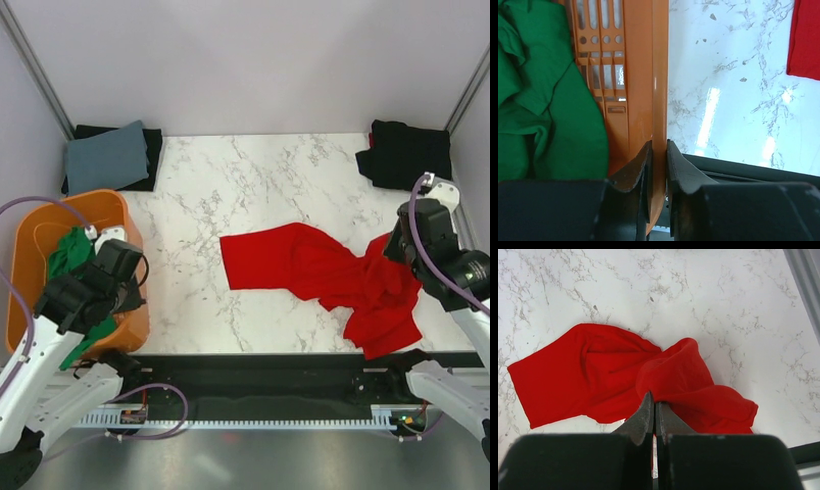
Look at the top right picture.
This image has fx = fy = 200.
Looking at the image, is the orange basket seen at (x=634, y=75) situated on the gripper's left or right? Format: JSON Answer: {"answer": "left"}
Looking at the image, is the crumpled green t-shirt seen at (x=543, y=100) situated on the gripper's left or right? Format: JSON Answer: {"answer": "left"}
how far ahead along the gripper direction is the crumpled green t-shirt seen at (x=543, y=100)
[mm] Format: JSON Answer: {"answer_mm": 100}
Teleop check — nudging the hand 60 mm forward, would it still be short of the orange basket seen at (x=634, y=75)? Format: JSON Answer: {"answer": true}
